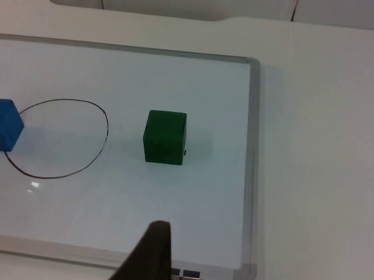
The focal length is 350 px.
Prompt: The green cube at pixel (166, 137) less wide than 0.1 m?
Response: yes

